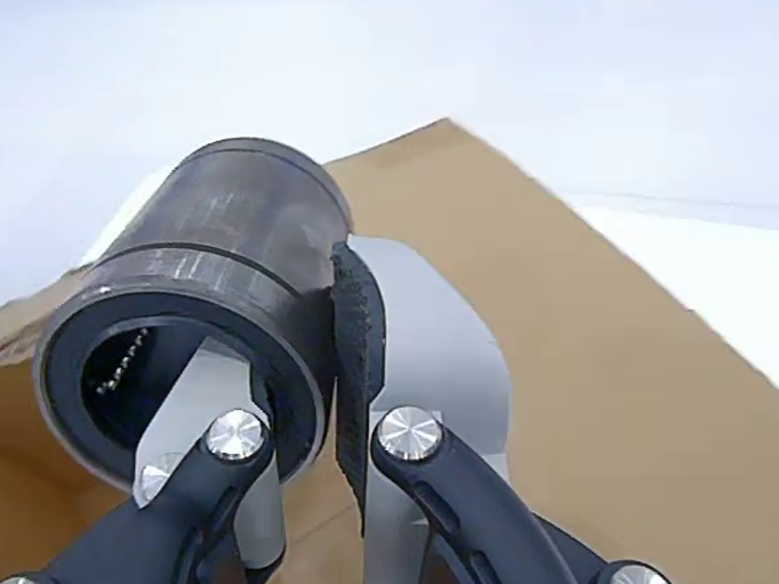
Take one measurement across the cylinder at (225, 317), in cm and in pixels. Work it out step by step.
True size ~ 4.4 cm
Edge pixels: (69, 300), (332, 329)
Size in pixels = sqrt((332 - 69)**2 + (329 - 300)**2) = 265 px
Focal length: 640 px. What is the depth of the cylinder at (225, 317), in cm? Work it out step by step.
Distance = focal length * true size / size in pixels = 640 * 4.4 / 265 = 10.6 cm
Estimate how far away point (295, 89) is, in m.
1.88
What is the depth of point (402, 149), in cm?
37.5
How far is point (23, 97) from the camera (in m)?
2.24
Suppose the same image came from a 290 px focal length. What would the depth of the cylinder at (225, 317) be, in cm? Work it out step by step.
Distance = focal length * true size / size in pixels = 290 * 4.4 / 265 = 4.8 cm
